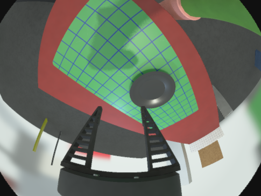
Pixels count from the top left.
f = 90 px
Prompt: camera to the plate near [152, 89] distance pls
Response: 12.5 inches.

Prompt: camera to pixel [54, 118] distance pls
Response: 70.2 inches.

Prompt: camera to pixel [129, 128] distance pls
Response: 20.0 inches.

